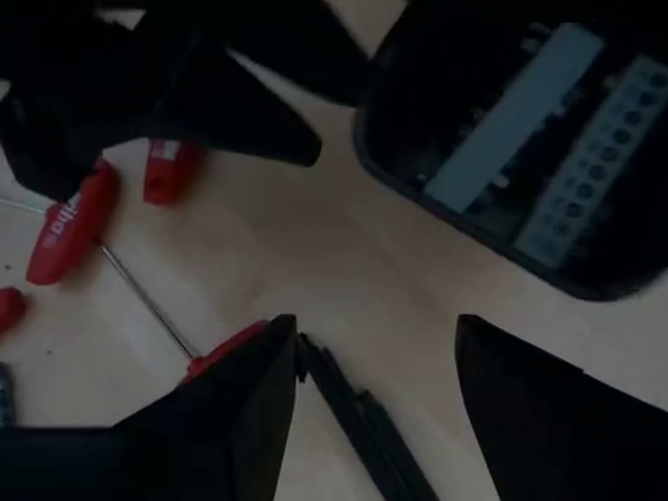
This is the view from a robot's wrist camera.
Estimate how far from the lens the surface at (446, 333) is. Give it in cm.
22.3
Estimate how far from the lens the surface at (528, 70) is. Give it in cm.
17.2
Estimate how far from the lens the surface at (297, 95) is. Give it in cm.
26.8
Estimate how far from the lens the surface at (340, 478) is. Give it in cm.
20.7
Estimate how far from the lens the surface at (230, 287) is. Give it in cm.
23.7
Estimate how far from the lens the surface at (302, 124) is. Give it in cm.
16.2
